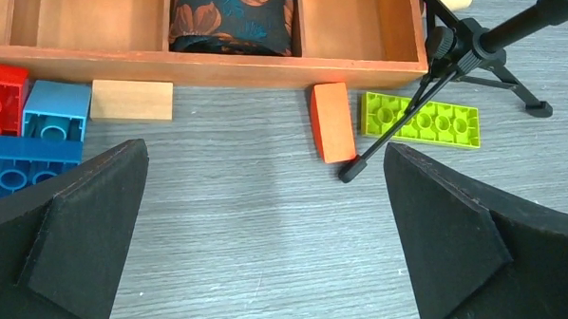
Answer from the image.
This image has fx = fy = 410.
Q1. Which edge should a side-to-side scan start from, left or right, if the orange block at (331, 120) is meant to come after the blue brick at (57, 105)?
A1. left

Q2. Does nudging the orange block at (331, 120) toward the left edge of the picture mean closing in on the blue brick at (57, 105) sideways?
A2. yes

